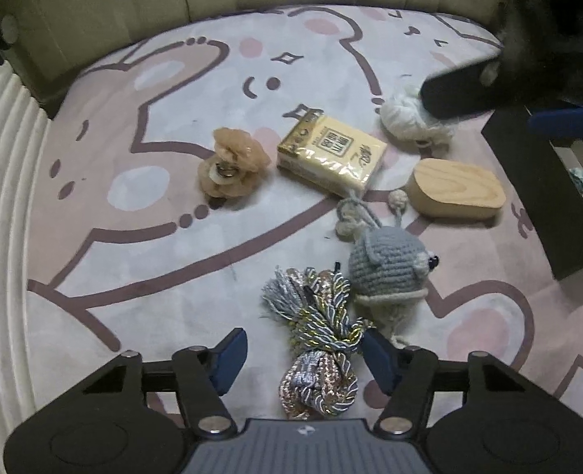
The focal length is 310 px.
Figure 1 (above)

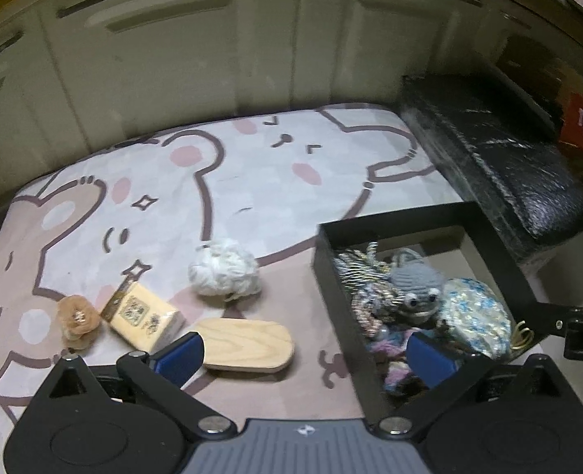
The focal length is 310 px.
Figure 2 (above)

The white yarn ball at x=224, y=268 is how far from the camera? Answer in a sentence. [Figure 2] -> The estimated depth of the white yarn ball at x=224, y=268 from the camera is 27.5 cm.
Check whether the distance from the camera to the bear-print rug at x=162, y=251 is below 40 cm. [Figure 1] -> yes
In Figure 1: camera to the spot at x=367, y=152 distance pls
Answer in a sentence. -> The camera depth at the spot at x=367, y=152 is 21.7 cm.
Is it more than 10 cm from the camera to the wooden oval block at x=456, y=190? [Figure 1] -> yes
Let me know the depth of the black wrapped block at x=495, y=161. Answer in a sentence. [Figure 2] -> In camera coordinates, the black wrapped block at x=495, y=161 has a depth of 34.0 cm.
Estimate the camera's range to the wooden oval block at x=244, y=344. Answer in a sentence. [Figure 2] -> The distance between the lens and the wooden oval block at x=244, y=344 is 24.8 cm.
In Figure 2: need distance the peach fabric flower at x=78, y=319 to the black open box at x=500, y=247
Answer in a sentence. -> The 3D distance between the peach fabric flower at x=78, y=319 and the black open box at x=500, y=247 comes to 46.0 cm.
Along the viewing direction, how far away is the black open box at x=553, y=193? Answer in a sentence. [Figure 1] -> The distance between the lens and the black open box at x=553, y=193 is 19.6 cm.
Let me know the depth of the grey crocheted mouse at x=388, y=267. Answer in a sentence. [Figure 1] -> The distance between the lens and the grey crocheted mouse at x=388, y=267 is 16.4 cm.
